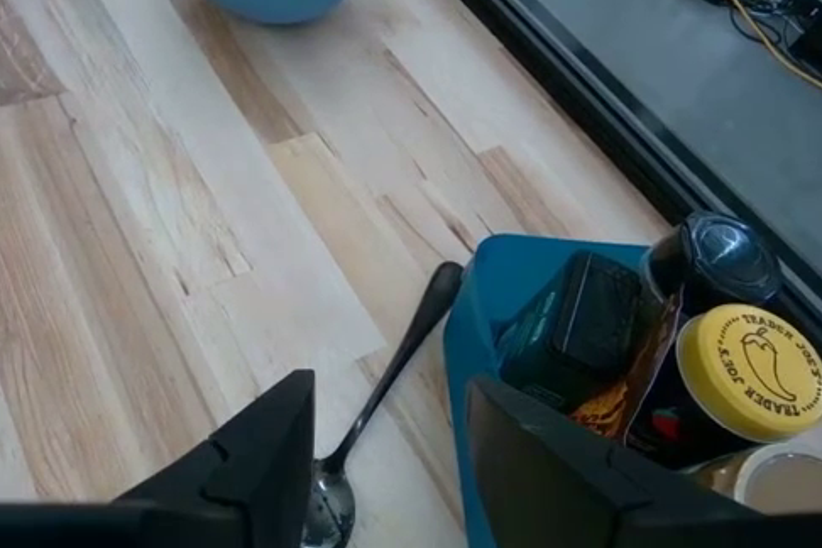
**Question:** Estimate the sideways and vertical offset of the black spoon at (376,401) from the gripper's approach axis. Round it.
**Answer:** right 1 centimeter, down 9 centimeters

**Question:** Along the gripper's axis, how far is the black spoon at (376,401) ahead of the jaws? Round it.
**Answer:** 14 centimeters

